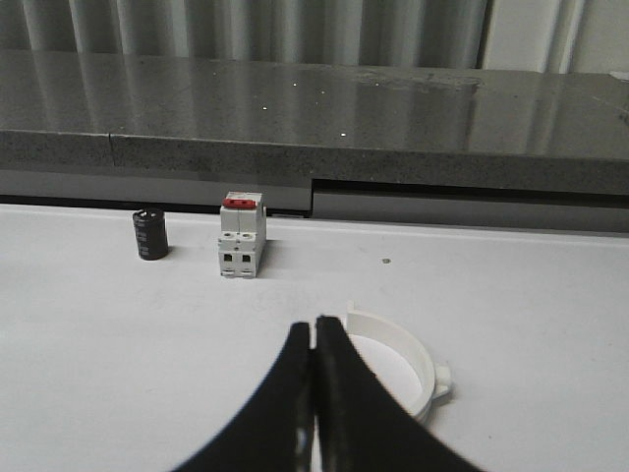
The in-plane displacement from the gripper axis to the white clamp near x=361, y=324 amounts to 3.6 centimetres right and 14.6 centimetres down.
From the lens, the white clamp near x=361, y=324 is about 39.9 centimetres away.
